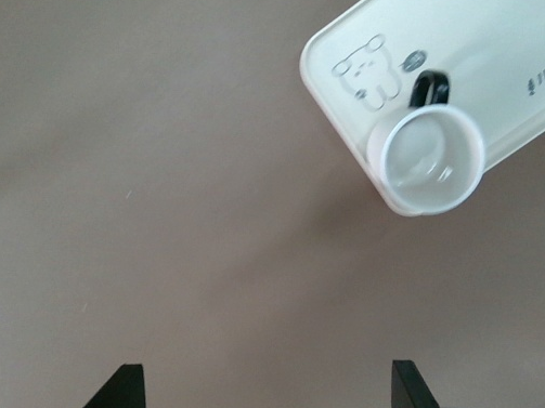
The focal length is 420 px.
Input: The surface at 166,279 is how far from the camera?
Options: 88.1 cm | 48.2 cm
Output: 48.2 cm
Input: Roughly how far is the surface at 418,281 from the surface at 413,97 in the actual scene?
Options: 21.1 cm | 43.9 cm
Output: 21.1 cm
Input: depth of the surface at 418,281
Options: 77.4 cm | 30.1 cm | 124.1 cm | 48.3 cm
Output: 48.3 cm
